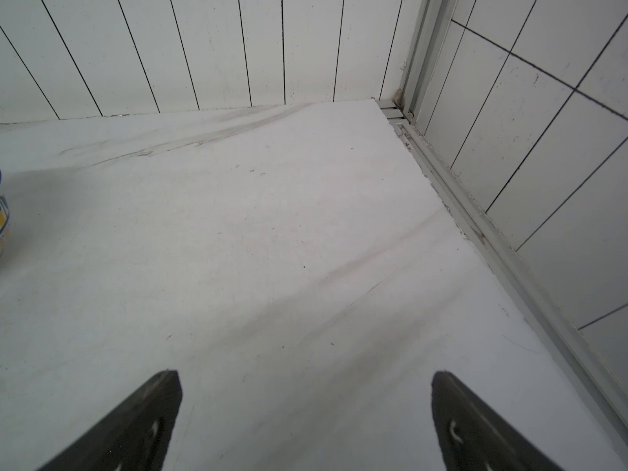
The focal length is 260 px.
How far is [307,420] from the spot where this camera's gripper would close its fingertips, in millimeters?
71

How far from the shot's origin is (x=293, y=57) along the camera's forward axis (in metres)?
0.355

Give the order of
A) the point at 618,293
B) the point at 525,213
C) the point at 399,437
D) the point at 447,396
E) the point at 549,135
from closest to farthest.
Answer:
the point at 447,396
the point at 399,437
the point at 618,293
the point at 549,135
the point at 525,213

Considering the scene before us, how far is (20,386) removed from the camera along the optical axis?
0.493 ft

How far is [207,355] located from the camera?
6.58 inches

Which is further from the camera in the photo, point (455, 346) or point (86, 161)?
point (86, 161)

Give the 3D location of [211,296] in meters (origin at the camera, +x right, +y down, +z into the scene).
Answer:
(-0.075, 0.042, 0.192)

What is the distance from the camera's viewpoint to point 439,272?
21.4 centimetres

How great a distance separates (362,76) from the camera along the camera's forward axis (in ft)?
1.301

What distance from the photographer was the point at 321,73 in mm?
378

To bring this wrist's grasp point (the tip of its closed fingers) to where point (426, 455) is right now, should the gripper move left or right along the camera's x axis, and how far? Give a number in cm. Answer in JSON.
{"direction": "right", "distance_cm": 6.1}

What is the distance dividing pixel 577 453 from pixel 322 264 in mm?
174

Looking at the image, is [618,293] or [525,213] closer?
[618,293]

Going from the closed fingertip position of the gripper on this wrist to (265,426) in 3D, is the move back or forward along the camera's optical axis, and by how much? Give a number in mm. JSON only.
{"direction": "forward", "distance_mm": 51}

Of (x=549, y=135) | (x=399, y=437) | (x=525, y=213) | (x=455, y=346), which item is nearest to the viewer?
(x=399, y=437)

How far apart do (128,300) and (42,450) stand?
81 millimetres

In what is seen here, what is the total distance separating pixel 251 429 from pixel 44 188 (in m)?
0.298

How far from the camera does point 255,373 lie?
0.532 ft

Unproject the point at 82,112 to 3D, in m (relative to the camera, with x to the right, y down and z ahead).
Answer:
(-0.324, -0.160, 0.360)

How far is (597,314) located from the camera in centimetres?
22.0

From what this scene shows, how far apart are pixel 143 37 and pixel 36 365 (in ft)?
1.122

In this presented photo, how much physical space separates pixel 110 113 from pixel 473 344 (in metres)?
0.493

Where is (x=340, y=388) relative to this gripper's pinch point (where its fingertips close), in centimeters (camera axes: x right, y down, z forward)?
(1.7, 3.5, 6.4)

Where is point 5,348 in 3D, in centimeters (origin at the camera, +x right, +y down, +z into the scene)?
(-19.6, 6.7, 16.2)

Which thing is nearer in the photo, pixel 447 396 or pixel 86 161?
pixel 447 396

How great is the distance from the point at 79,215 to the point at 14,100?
25.8cm

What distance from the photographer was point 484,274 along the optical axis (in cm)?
21.8
